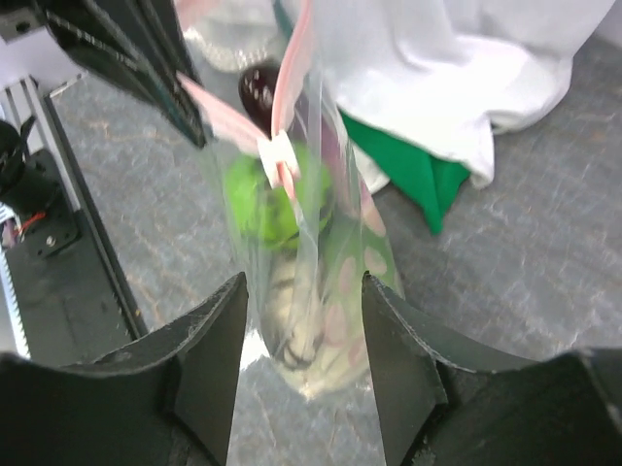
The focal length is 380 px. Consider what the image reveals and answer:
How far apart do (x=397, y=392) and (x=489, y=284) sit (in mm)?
342

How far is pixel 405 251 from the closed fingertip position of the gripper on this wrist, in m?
0.30

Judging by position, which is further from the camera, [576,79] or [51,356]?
[576,79]

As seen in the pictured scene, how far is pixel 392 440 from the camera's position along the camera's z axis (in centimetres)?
10.1

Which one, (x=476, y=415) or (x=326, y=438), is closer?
(x=476, y=415)

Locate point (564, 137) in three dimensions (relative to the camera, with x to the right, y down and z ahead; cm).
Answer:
(30.8, -11.7, 45.3)

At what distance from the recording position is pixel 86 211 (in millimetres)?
529

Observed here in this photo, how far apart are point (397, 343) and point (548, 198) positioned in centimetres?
41.7

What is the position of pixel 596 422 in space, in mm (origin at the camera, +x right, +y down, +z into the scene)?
(26, 17, 34)

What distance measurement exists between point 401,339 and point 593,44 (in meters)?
0.62

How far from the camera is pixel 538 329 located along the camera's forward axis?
14.42 inches

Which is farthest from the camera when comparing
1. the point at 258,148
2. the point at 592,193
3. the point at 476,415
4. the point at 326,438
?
the point at 592,193

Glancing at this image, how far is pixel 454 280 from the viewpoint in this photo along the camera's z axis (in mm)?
402

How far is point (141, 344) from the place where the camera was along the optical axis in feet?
0.28

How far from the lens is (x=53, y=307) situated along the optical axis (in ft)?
1.53

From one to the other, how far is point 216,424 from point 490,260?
37.5 centimetres

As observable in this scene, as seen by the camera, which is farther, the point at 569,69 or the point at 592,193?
the point at 569,69

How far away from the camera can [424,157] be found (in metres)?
0.42

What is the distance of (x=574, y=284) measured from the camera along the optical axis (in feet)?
1.24

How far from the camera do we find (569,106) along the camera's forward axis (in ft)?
1.55

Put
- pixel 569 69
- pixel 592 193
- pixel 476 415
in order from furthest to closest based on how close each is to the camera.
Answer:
pixel 569 69
pixel 592 193
pixel 476 415

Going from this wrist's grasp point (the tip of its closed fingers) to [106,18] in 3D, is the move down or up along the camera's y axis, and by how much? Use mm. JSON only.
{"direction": "up", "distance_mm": 99}

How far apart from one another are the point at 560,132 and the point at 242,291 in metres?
0.48

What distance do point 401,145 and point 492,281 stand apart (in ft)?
0.57

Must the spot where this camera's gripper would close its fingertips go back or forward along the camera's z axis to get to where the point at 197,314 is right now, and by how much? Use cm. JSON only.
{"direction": "back", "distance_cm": 4.3}

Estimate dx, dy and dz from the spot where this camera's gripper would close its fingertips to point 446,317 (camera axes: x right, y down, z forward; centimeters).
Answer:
(14.2, 6.5, 23.7)

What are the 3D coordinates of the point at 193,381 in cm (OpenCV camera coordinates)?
(-2.5, 3.1, 8.1)
